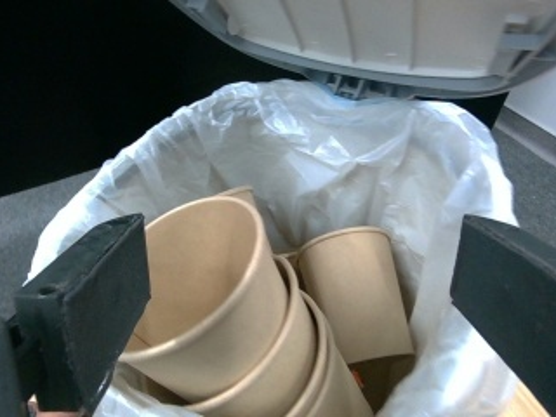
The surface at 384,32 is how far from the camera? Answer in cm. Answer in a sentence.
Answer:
The camera is separated from the surface at 384,32 by 18.3 cm.
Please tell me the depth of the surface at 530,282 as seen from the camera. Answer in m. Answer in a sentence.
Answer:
The z-distance from the camera to the surface at 530,282 is 0.073 m.
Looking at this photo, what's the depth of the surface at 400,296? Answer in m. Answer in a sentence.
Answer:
Along the camera's viewing axis, the surface at 400,296 is 0.251 m out.
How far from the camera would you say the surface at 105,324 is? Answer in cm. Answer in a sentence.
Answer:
The z-distance from the camera to the surface at 105,324 is 7.2 cm.
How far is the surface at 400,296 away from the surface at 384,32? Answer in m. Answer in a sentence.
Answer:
The real-world distance between the surface at 400,296 and the surface at 384,32 is approximately 0.161 m.
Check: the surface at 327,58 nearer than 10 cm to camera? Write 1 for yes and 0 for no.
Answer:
0
